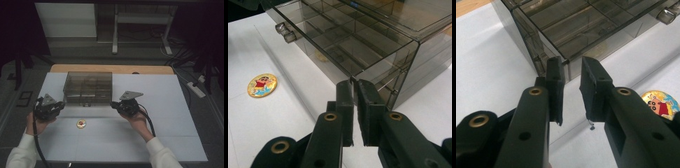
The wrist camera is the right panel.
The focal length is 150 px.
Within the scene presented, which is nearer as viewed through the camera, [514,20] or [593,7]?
[514,20]

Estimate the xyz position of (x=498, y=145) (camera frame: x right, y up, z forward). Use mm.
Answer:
(-29, -26, 63)

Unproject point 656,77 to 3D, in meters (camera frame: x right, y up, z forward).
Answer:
(0.110, 0.008, 0.193)

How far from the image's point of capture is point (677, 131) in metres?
0.064

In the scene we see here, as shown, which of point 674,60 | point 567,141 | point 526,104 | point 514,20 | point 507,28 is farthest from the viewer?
point 507,28

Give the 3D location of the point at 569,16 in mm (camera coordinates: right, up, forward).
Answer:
(1, 106, 237)

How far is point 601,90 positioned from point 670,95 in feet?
0.459

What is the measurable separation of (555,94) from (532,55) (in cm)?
9.2

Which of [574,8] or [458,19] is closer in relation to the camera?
[574,8]

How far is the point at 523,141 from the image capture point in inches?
1.97

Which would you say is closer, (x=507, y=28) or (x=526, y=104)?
(x=526, y=104)

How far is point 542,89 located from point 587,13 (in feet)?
0.654

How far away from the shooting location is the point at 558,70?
94 millimetres

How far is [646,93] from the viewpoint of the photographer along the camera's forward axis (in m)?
0.178

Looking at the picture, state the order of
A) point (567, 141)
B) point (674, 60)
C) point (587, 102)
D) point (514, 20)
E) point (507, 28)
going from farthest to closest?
1. point (507, 28)
2. point (674, 60)
3. point (567, 141)
4. point (514, 20)
5. point (587, 102)

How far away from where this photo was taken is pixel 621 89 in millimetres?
82

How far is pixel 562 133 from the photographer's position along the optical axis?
0.543 feet

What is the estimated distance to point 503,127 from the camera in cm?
7.2

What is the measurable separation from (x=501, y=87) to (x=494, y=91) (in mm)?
12

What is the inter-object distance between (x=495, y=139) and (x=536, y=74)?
14.9 centimetres

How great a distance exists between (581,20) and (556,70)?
6.63 inches

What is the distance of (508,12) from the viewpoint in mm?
123

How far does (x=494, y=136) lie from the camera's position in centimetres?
6.0
